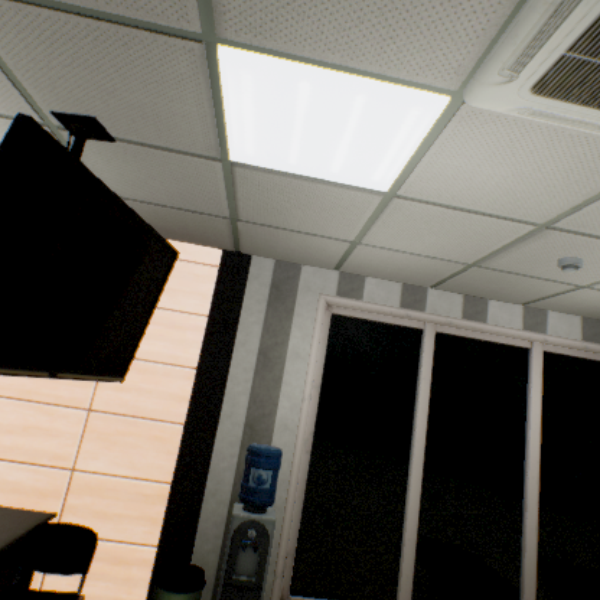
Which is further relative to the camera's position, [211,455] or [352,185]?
[211,455]

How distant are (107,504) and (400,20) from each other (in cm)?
429

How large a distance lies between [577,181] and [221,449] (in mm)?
3548

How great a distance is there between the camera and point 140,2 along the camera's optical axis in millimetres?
1578

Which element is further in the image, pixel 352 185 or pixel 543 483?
pixel 543 483

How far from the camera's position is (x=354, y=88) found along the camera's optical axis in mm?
1832

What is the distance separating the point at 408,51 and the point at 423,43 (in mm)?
61

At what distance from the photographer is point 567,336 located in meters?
4.82

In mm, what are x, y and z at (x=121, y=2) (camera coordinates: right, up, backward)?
(-629, 1062, -1594)

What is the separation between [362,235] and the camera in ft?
11.7

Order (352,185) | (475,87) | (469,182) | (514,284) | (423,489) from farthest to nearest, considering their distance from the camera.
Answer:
(423,489) > (514,284) > (352,185) > (469,182) > (475,87)

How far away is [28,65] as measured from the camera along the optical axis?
2.08 meters

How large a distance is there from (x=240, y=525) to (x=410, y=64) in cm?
353

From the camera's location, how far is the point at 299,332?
4.57 m

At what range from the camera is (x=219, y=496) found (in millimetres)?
4265

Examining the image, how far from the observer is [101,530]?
163 inches

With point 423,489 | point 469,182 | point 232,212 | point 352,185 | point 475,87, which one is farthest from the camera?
point 423,489

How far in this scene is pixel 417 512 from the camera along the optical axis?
14.8 ft

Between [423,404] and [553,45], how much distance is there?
3814mm

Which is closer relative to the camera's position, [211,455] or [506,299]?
[211,455]

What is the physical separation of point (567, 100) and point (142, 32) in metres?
1.62

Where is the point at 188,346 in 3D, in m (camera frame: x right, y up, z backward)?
(-1.04, -0.42, -4.46)

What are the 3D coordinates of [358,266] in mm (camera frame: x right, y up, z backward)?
(570, 339, -4378)
